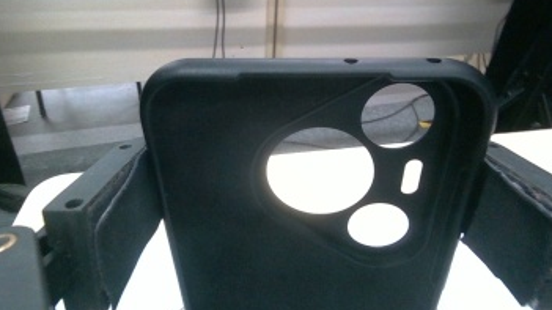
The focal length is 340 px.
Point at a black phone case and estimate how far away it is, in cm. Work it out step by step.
Pixel: (272, 262)
Endpoints: (159, 188), (469, 188)
Span in pixels = 469 - 159 = 310 px
True span ≈ 7.5 cm
Depth = focal length × true span / span in pixels = 340 × 7.5 / 310 = 8.2 cm
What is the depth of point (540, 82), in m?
1.20
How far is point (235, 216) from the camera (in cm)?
8.6
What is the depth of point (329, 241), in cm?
9.0
